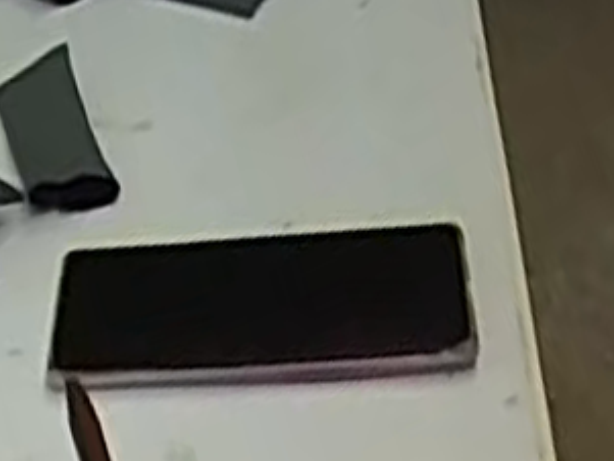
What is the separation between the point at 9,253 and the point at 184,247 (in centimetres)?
7.4

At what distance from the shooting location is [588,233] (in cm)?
180.6

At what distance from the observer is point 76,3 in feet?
2.509

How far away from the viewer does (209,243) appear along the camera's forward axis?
62.0 cm

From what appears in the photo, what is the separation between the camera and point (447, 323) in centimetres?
57.4

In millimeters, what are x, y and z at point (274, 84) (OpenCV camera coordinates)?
(-16, -69, 727)

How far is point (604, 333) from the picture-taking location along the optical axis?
1.742 metres

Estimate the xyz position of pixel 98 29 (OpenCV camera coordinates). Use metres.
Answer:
(-0.102, -0.098, 0.747)

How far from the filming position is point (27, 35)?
73.0 centimetres

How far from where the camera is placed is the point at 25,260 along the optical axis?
2.046 ft

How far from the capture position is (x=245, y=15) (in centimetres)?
76.6

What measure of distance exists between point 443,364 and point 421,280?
0.127 feet

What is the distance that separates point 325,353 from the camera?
568mm

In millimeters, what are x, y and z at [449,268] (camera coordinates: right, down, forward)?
(55, 15, 593)
